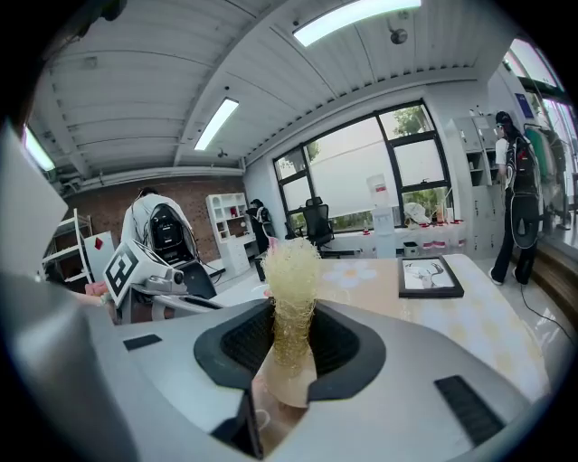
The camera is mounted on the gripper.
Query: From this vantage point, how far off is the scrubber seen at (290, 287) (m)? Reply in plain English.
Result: It's 0.08m away.
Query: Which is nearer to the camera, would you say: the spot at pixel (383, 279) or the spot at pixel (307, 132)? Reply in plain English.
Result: Pretty sure it's the spot at pixel (383, 279).
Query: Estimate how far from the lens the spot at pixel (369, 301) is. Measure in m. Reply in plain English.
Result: Looks like 0.27m.
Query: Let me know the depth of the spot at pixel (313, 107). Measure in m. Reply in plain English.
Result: Looks like 2.06m.
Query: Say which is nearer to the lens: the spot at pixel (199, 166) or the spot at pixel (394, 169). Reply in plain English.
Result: The spot at pixel (394, 169) is closer to the camera.
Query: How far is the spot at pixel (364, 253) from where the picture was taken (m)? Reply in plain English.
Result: It's roughly 2.14m from the lens.
